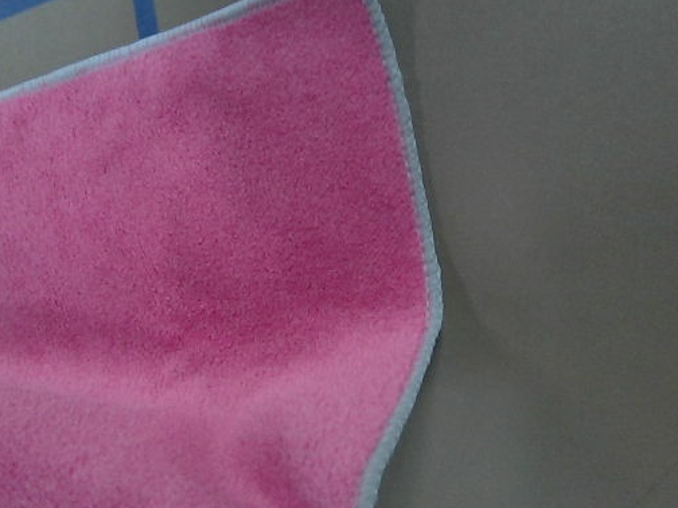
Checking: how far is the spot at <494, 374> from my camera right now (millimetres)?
The camera is 223 mm from the spot at <494, 374>.
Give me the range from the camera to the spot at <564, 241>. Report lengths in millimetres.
212 mm.
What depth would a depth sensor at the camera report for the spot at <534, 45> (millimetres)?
It's about 210 mm away.
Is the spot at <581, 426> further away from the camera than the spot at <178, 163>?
No.
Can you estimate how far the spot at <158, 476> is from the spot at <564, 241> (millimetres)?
Roughly 157 mm in a straight line.
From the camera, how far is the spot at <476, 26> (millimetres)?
Somewhere near 215 mm.
